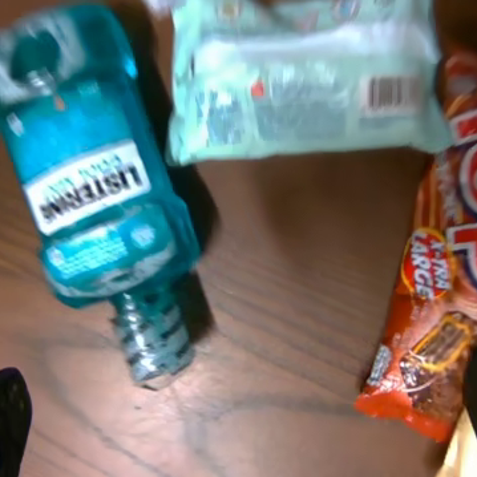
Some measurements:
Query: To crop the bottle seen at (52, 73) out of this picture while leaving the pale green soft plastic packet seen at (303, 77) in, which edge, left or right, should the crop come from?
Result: left
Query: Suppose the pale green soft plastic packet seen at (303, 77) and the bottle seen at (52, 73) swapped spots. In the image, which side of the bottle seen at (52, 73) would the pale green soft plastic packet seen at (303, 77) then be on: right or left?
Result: left
